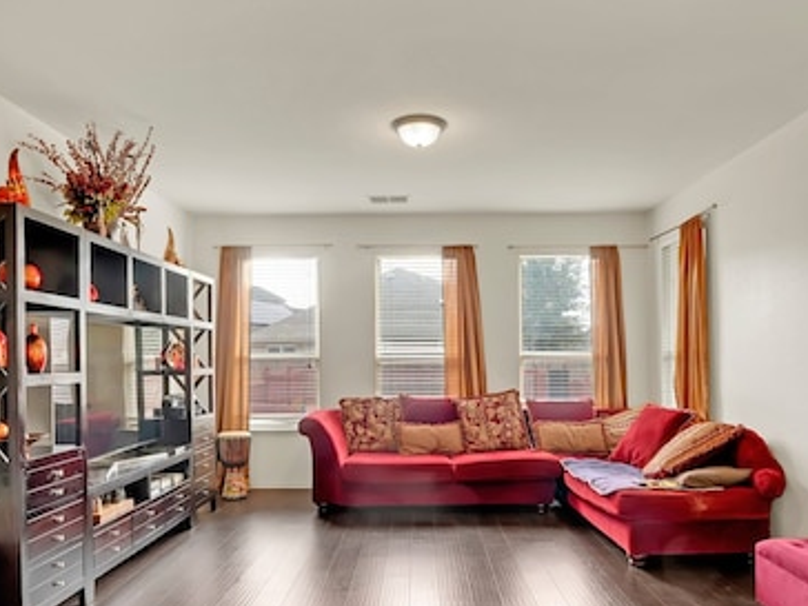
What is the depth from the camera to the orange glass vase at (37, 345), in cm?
313.2
